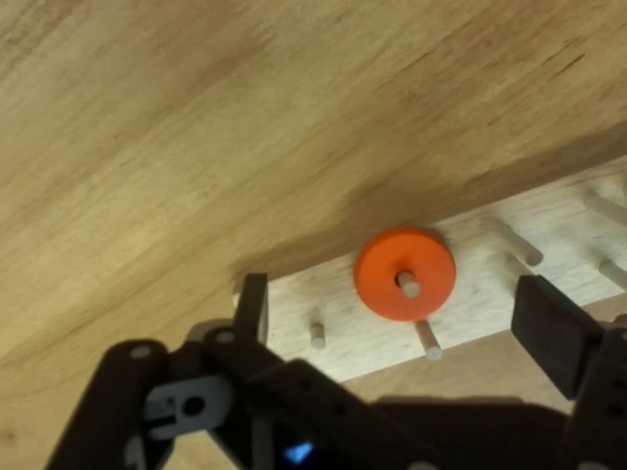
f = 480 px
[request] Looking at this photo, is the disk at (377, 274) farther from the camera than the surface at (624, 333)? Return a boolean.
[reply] True
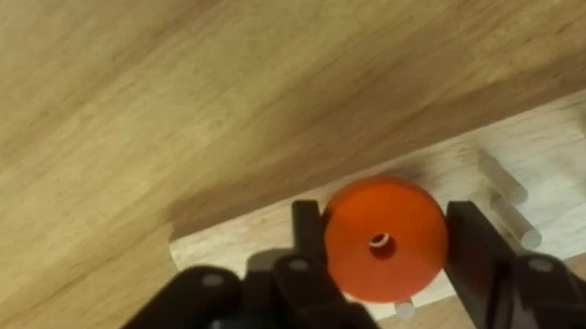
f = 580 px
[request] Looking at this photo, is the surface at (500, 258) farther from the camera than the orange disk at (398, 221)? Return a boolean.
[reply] False
